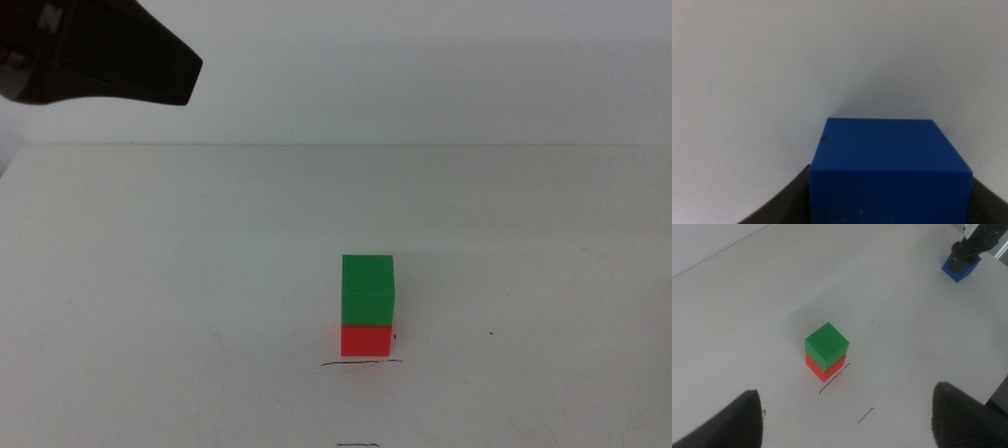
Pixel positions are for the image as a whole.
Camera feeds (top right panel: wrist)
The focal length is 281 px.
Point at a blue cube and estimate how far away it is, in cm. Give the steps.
Pixel: (890, 165)
Opposite edges: (809, 170), (971, 170)
Apparent size = 971 - 809 = 162 px
Physical size ≈ 5.3 cm
Depth = focal length * physical size / apparent size = 281 * 5.3 / 162 = 9.2 cm
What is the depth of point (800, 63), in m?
0.136
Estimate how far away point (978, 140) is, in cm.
14.8
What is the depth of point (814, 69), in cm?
13.6
